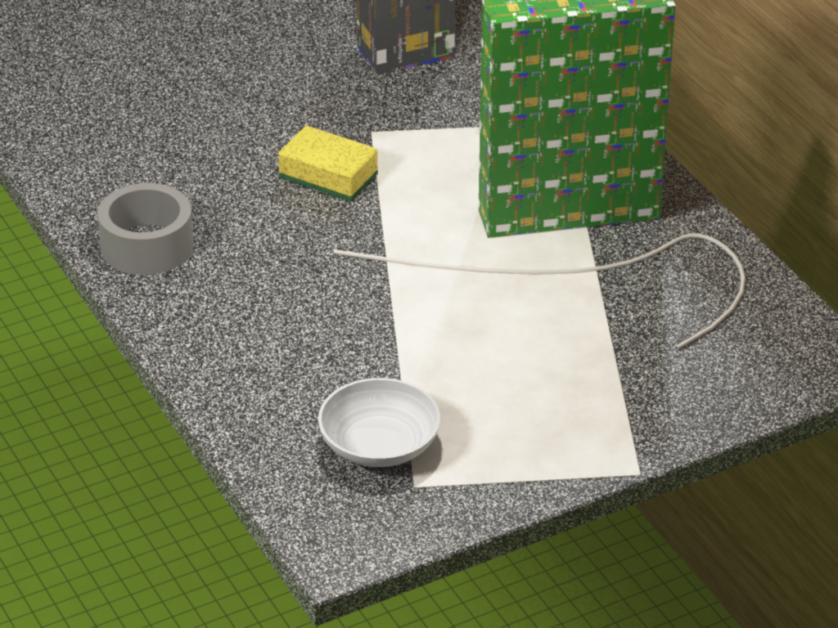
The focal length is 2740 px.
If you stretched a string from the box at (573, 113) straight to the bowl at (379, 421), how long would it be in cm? 41 centimeters
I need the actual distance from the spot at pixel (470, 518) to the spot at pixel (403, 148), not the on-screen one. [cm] 61 centimeters
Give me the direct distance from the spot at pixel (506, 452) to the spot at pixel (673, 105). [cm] 85 centimeters
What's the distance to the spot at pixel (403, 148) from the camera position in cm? 308 centimeters
